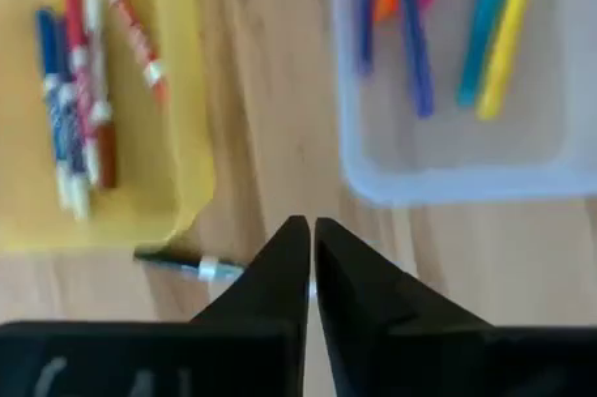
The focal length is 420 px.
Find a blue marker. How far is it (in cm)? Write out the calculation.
Location: (45, 16)
Edge pixels: (44, 8), (67, 208)
Size in the image = sqrt((67 - 44)**2 + (208 - 8)**2) = 201 px
Actual size ~ 13.5 cm
Depth = focal length * actual size / size in the image = 420 * 13.5 / 201 = 28.2 cm
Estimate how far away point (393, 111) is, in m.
0.247
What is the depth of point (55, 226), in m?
0.283
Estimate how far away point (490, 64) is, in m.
0.228
